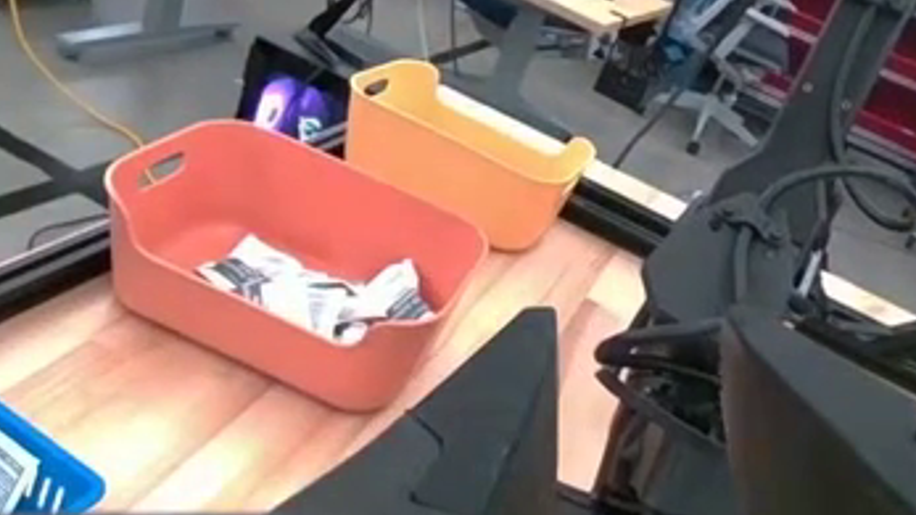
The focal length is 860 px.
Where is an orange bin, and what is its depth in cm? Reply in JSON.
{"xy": [223, 183], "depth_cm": 56.7}
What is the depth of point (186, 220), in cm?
55.0
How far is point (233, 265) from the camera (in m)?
0.55
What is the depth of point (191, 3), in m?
3.12
